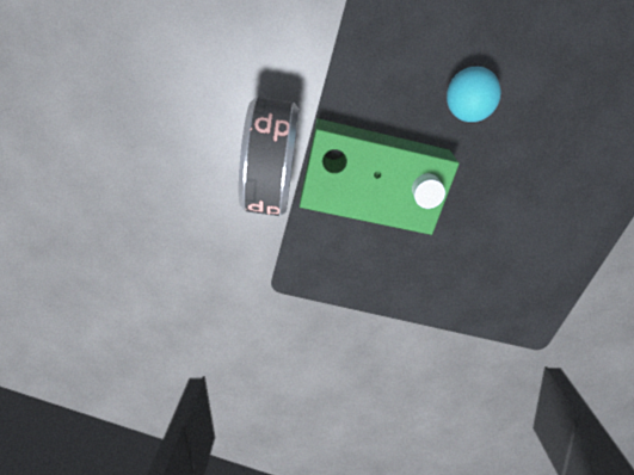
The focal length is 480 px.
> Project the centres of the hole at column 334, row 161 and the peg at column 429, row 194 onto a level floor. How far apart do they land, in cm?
7.8
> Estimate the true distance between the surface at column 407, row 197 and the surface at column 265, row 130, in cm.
13.2
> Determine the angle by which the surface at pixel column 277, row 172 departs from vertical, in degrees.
83
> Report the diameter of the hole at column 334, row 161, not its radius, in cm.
2.0
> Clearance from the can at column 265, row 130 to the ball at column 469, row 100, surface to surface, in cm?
11.4
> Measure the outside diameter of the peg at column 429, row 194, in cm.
2.3
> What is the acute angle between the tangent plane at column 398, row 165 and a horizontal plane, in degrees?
0
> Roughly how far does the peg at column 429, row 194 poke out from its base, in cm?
1.5
